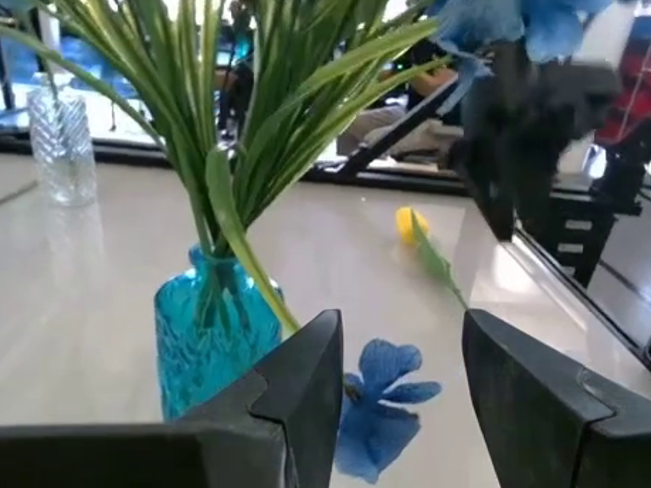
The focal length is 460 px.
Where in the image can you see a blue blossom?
(385, 402)

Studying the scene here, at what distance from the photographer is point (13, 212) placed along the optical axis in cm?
50.4

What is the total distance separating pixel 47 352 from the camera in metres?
0.315

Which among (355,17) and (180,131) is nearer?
(355,17)

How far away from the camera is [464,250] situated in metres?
0.542

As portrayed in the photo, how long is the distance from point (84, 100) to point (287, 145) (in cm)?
42.4

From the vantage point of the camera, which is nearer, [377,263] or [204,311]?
[204,311]

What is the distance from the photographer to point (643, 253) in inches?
114.46

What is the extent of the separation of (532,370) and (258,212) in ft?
0.501

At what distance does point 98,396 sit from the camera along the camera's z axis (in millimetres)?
285

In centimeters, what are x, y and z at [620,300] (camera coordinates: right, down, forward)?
(154.5, 29.3, 227.4)

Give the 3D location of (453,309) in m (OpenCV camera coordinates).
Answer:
(0.119, 0.061, 0.418)

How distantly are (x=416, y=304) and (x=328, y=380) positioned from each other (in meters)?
0.347

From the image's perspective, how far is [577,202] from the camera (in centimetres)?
71.6

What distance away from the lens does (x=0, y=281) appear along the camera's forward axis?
1.267 ft

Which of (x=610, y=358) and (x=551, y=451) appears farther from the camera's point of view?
(x=610, y=358)

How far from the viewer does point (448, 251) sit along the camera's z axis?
53.4cm

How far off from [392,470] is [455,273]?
0.272m
